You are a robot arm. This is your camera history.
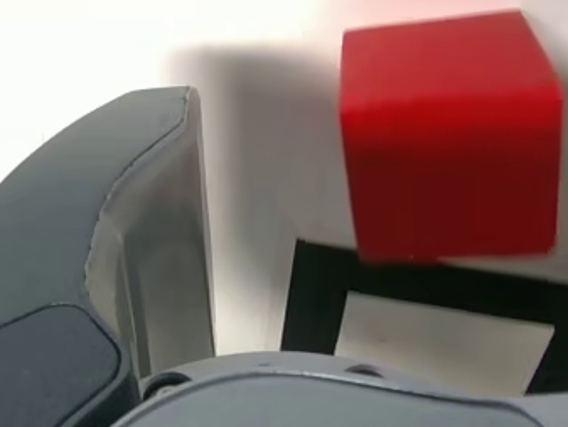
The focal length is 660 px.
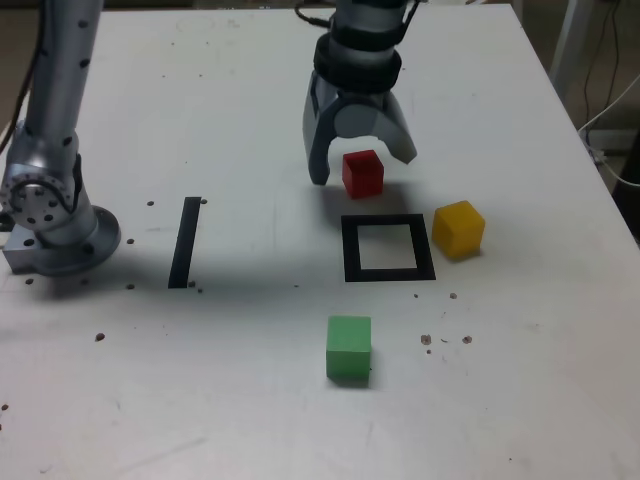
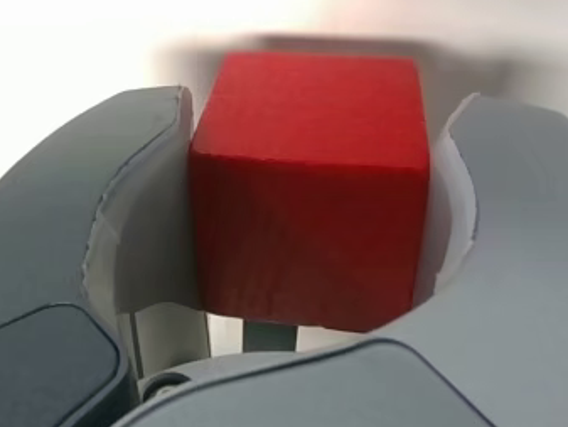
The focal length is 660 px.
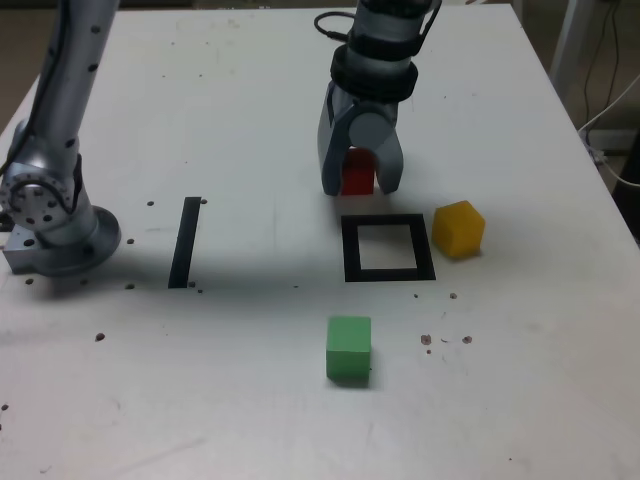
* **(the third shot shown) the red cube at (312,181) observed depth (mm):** 107
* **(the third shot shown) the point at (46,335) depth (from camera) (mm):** 71
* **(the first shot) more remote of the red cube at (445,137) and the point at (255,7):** point at (255,7)
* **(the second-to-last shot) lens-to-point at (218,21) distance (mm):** 154
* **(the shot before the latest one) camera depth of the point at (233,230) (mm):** 114
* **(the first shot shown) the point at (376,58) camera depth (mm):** 141
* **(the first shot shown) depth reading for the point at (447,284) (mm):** 206
